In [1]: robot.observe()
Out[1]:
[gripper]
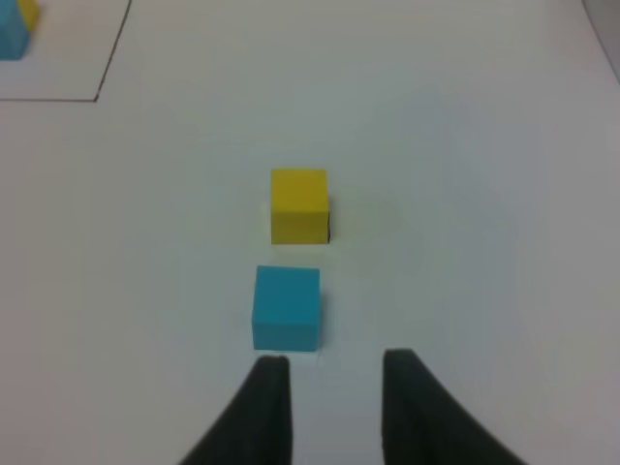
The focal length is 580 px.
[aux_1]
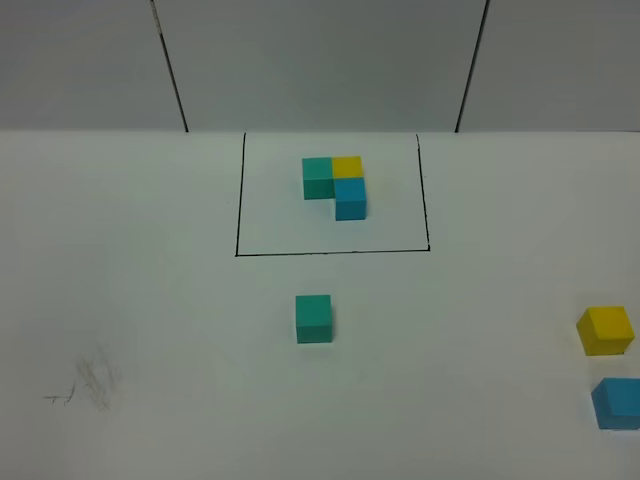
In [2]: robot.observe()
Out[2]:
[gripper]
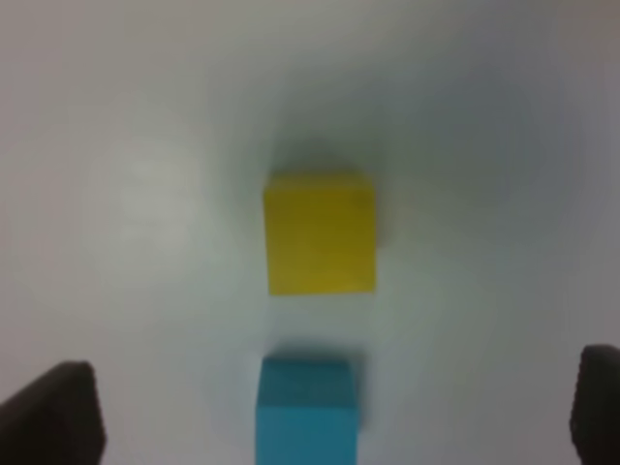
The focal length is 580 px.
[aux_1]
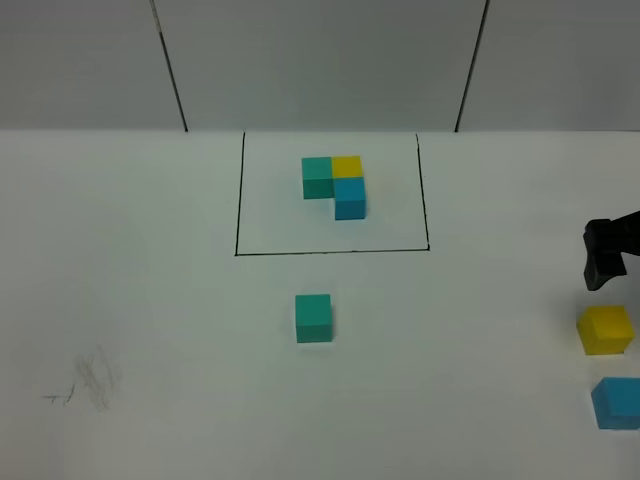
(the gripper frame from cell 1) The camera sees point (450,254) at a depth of forty-three centimetres.
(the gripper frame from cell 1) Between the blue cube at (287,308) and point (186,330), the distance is eight centimetres.
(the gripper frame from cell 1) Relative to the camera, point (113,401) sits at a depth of thirty-six centimetres.
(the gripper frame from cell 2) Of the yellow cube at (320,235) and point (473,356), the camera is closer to the yellow cube at (320,235).
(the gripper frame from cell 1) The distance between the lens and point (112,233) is forty-three centimetres.
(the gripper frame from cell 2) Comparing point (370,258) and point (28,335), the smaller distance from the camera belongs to point (370,258).
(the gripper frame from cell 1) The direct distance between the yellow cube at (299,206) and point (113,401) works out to seventeen centimetres.
